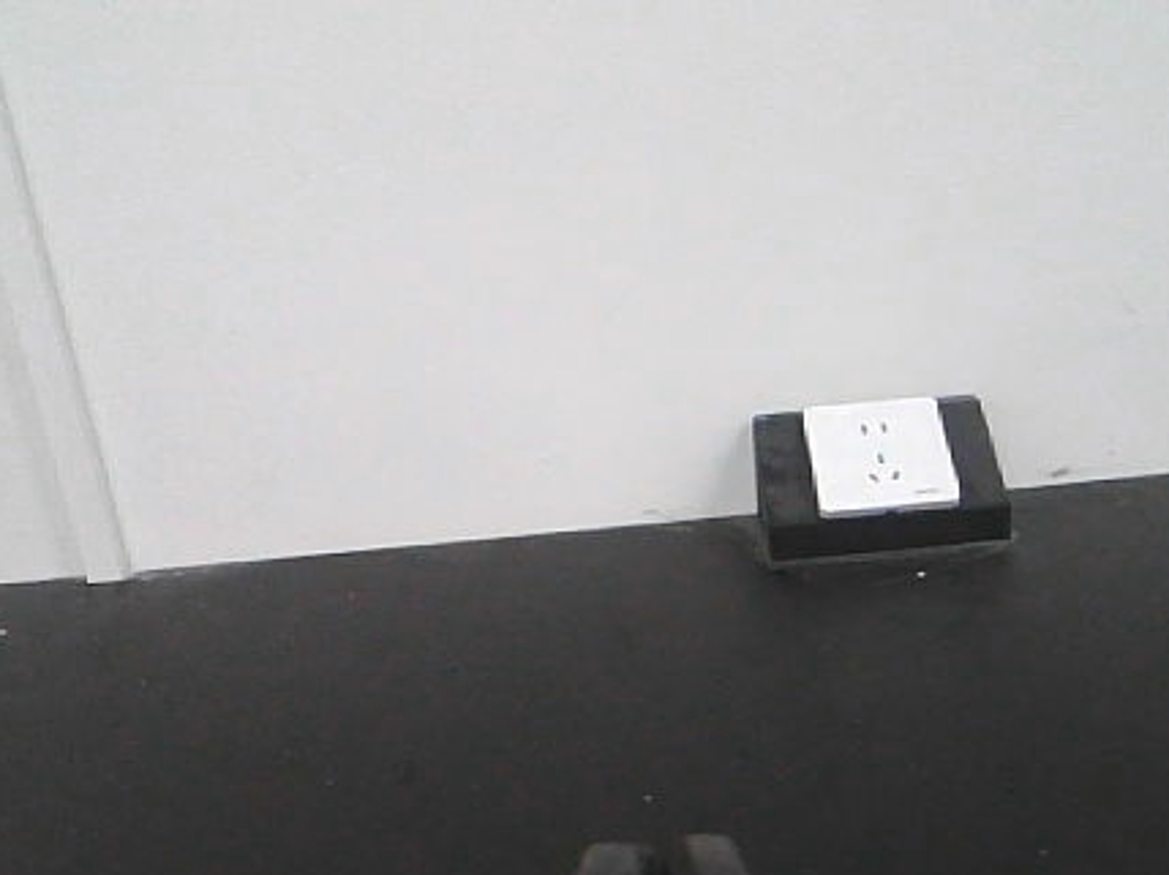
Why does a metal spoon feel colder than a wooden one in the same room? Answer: Metal conducts heat away from your hand faster than wood does.
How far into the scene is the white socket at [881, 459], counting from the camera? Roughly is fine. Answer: 814 mm.
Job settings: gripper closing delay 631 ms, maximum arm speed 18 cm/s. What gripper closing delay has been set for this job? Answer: 631 ms
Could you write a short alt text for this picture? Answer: A white outlet panel on a dark angled box sits where a pale wall meets a dark floor.
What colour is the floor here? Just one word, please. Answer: Black
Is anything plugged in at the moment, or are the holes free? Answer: Nothing is plugged in, and all the holes are free.
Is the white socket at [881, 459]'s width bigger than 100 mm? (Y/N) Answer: N.
